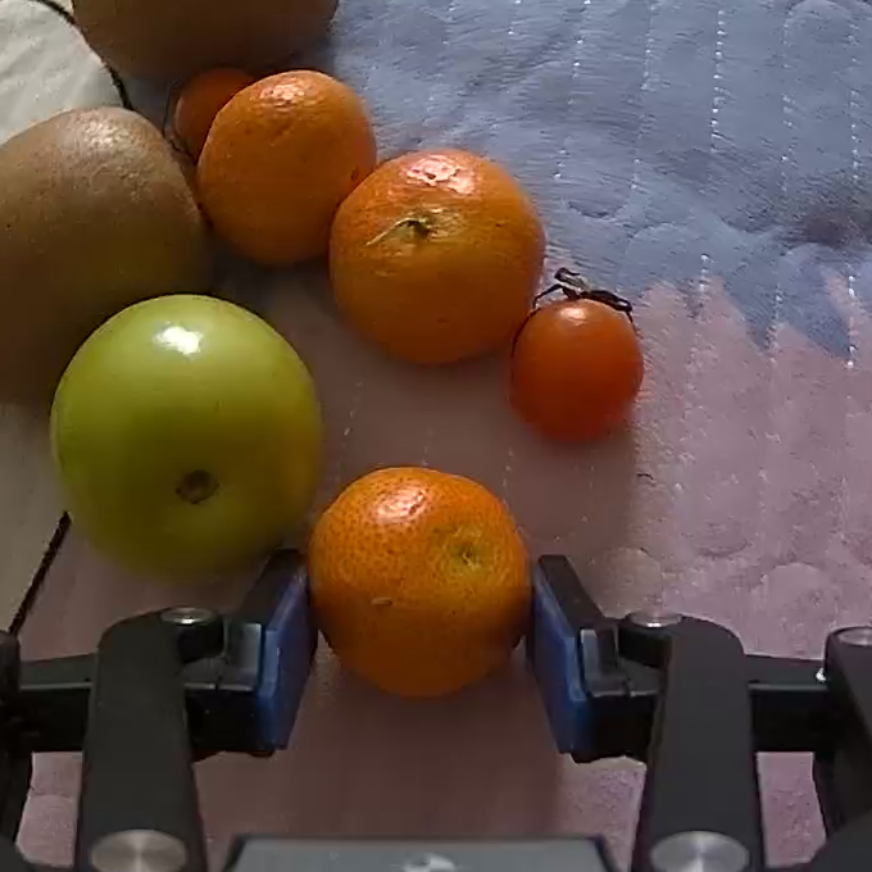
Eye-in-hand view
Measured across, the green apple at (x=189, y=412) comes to 4.5 cm.
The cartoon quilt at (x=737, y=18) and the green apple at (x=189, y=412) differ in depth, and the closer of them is the green apple.
